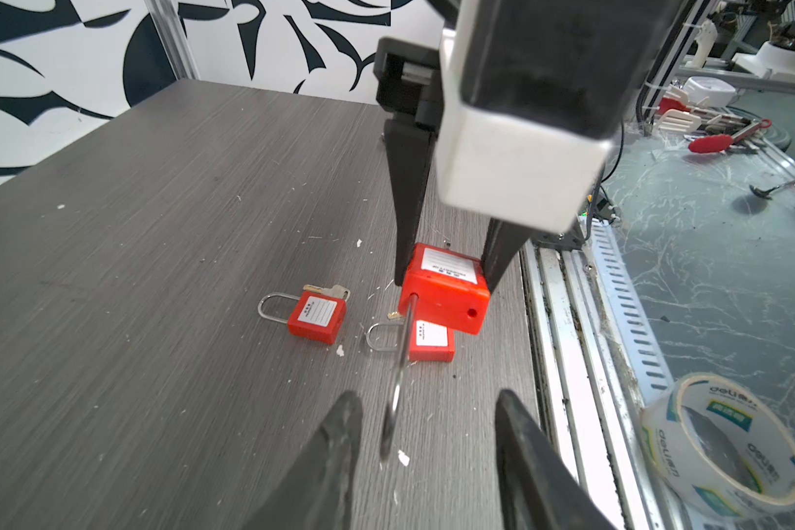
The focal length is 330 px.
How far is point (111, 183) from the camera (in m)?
0.462
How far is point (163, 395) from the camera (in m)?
0.282
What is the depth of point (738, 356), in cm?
34.7
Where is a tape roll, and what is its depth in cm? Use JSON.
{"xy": [667, 455], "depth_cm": 25.8}
